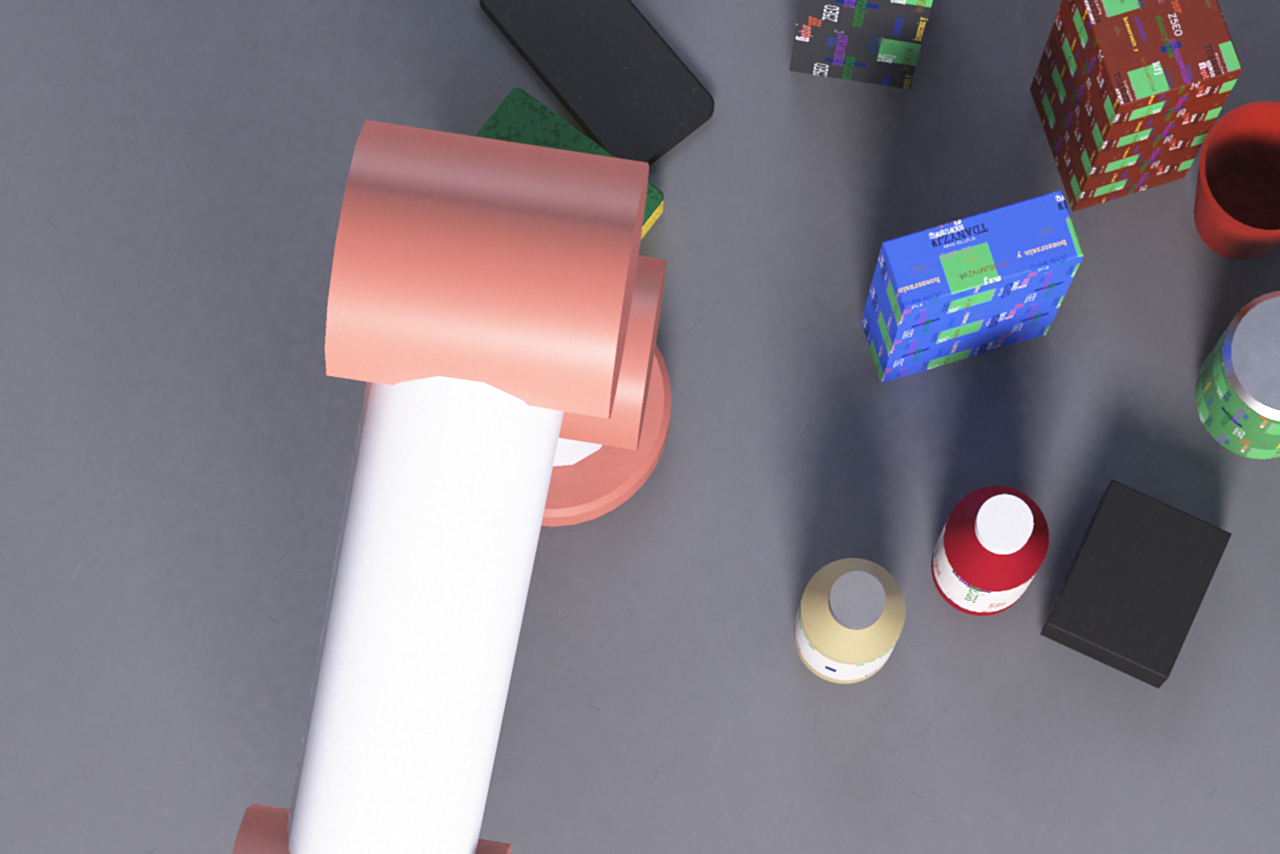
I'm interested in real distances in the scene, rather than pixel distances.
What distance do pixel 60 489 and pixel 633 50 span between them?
417mm

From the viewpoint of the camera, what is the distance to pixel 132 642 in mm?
2170

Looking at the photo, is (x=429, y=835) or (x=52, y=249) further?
(x=52, y=249)

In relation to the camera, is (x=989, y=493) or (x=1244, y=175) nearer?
(x=989, y=493)

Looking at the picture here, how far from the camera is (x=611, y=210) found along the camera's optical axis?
4.820 ft

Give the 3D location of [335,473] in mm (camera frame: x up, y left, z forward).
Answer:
(-27, 174, 2191)

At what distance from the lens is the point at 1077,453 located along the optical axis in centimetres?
219.6

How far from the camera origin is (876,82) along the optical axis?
223.7 centimetres

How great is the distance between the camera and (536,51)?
2.235m

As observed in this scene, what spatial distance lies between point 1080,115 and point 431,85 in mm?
384

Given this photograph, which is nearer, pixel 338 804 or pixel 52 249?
pixel 338 804

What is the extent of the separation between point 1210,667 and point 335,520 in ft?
1.651

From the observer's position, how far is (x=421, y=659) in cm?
153.3

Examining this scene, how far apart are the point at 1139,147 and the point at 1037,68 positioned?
10.5cm

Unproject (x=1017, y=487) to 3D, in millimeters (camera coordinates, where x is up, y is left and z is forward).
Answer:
(-35, -216, 2192)

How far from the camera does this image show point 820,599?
6.817ft

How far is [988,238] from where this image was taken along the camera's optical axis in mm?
2034
